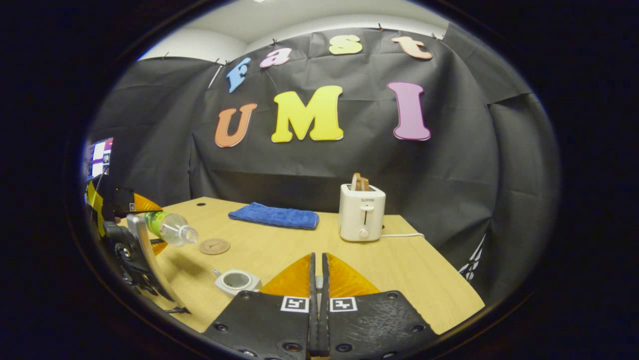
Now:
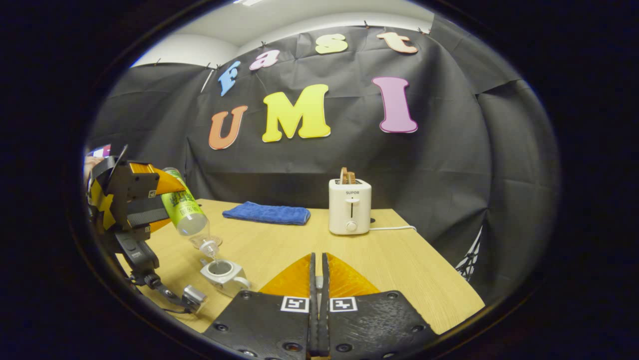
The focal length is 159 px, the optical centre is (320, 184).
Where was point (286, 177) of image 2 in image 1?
[295, 179]
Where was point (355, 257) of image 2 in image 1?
[367, 265]
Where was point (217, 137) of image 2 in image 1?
[224, 135]
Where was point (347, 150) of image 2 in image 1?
[359, 154]
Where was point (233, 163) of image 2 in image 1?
[240, 162]
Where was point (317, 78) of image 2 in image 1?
[330, 79]
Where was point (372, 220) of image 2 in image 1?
[383, 226]
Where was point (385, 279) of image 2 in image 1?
[397, 285]
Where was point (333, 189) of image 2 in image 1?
[346, 195]
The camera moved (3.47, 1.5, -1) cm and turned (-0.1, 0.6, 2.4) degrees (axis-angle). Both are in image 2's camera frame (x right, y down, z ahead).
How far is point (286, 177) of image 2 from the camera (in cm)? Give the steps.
Match in image 1: (295, 179)
Lens distortion: small
With the camera's turn undone = (295, 179) rotated by (0.1, -0.6, -2.4) degrees = (293, 180)
Parallax in x = 293 − 286 = 7 px, too small to triangulate
Depth by eye ≈ 69.2 cm
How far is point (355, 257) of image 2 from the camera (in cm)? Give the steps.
Match in image 1: (367, 265)
Lens distortion: too large to triangulate
Depth by eye ≈ 32.0 cm
